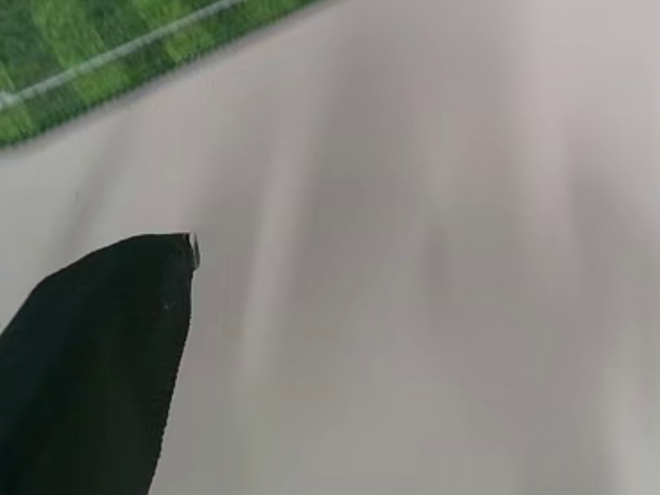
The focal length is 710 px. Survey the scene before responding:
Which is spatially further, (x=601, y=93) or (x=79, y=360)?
(x=601, y=93)

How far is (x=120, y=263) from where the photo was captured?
88 millimetres

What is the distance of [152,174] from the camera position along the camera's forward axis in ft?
0.580

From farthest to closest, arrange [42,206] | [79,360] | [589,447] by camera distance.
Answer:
[42,206] > [589,447] > [79,360]

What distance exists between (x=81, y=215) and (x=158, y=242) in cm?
8.3

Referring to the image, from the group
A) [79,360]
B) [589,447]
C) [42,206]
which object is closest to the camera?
[79,360]

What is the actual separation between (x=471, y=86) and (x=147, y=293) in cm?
12.1

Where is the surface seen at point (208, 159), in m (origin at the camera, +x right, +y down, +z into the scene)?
(-0.030, -0.022, 0.179)

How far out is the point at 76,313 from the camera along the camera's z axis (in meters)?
0.074

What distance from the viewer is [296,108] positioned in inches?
7.29

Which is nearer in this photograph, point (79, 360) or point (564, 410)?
point (79, 360)

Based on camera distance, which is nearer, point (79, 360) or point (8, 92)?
point (79, 360)

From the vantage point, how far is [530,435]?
5.48 inches

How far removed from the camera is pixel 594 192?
0.162 m

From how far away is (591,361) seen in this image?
5.65 inches

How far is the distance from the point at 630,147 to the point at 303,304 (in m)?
0.089

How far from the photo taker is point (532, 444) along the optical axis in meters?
0.138

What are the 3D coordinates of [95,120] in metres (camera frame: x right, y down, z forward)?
(-0.060, -0.033, 0.188)

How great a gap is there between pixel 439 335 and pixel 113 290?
8.7cm

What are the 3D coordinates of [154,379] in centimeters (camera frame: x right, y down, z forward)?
(-2.1, 1.6, 8.8)

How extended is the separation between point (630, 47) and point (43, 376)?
173 millimetres

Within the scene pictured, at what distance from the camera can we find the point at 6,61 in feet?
0.651

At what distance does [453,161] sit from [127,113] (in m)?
0.085
